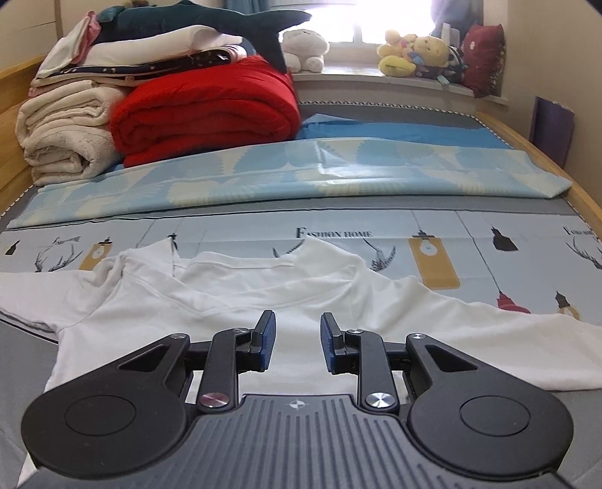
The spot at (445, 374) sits 61 mm from the camera.
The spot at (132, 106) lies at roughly 615 mm from the camera.
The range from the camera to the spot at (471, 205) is 496 mm.
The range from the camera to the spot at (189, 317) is 344 mm.
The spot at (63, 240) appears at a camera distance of 503 mm.
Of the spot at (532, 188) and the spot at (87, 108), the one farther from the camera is the spot at (87, 108).
